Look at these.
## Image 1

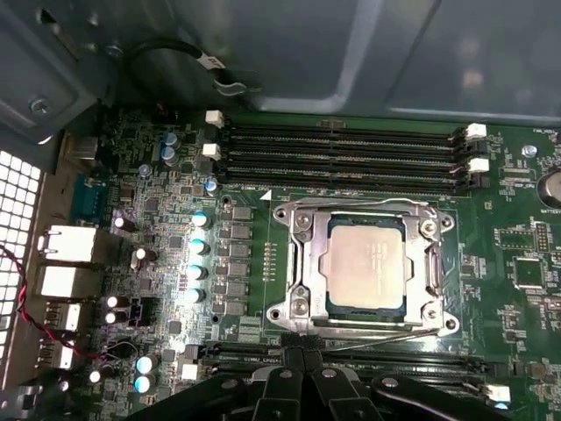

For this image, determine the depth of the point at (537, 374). ~179 mm
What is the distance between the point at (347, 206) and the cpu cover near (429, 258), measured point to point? ~52 mm
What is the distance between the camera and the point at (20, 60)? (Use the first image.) ~124 mm
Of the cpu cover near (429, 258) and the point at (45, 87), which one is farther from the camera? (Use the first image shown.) The cpu cover near (429, 258)
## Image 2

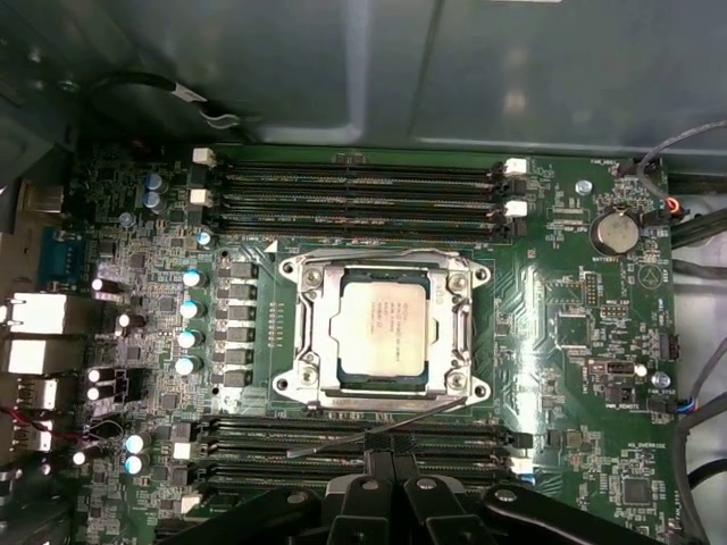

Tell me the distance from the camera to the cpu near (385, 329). ~209 mm
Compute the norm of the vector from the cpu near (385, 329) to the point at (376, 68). ~111 mm
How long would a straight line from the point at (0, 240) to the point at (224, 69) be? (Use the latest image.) ~118 mm
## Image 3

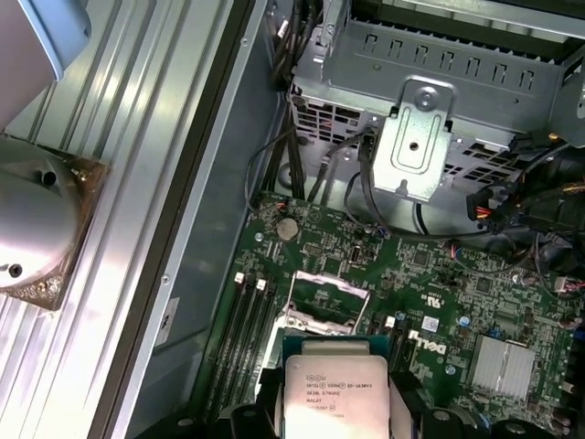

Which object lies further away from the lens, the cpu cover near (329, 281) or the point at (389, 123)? The cpu cover near (329, 281)
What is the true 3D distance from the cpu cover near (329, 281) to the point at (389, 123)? ~147 mm
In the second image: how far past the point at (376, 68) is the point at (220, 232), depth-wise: ~54 mm
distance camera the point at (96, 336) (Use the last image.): ~359 mm
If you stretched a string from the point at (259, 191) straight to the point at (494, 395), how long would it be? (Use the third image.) ~274 mm
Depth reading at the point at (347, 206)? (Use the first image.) ~198 mm
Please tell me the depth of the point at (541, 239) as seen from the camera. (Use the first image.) ~195 mm
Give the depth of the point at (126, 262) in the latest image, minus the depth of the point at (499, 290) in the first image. 173 mm
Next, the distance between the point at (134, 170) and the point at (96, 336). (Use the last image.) ~171 mm
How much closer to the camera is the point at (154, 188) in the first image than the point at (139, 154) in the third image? 166 mm
